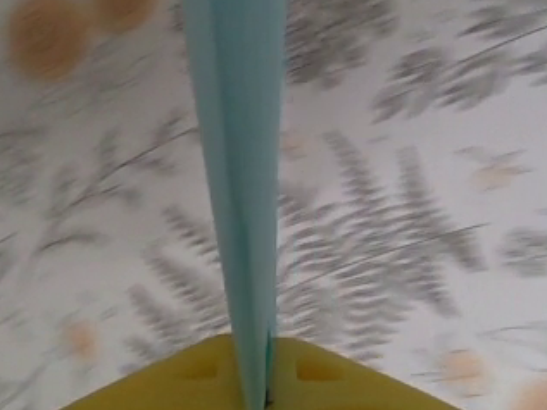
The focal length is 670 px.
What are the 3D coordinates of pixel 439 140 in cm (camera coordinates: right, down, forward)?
(5.8, -2.3, 23.8)

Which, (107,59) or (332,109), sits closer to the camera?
(332,109)

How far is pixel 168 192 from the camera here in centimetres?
27.1

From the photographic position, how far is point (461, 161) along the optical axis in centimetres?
23.6

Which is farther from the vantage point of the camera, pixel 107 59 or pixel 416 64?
pixel 107 59

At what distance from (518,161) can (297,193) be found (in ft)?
0.258

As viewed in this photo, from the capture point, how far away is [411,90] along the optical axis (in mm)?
238

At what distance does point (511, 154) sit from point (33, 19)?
0.657 ft

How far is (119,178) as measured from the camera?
0.276 metres

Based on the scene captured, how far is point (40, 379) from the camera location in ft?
0.987

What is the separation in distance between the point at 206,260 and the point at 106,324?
5.5 centimetres

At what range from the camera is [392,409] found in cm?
7.4

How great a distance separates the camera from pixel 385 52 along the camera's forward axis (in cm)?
23.8

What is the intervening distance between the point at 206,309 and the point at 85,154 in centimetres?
8.2

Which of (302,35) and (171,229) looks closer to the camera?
(302,35)

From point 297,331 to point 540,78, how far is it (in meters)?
0.126

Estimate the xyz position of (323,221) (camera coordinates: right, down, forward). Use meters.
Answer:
(0.018, 0.005, 0.254)

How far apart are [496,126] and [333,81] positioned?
59mm

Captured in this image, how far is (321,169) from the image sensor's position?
0.251 metres

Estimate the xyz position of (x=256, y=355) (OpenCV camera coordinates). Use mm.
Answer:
(-2, 17, 79)

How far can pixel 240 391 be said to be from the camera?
79 mm
